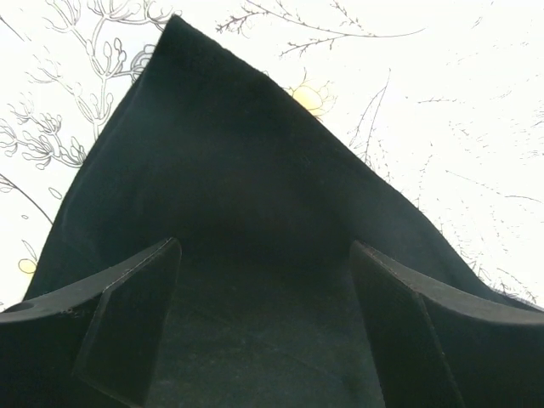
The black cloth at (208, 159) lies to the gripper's left.
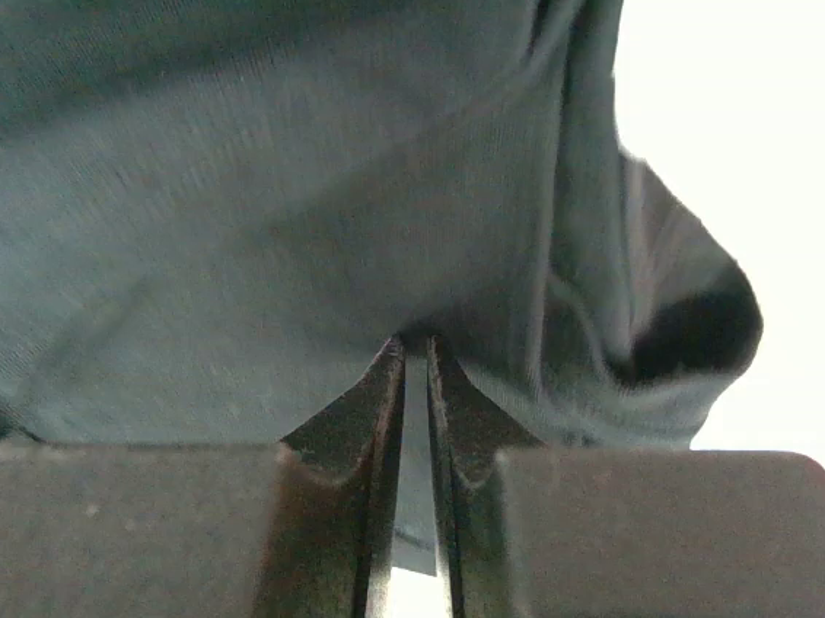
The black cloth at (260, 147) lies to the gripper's left.
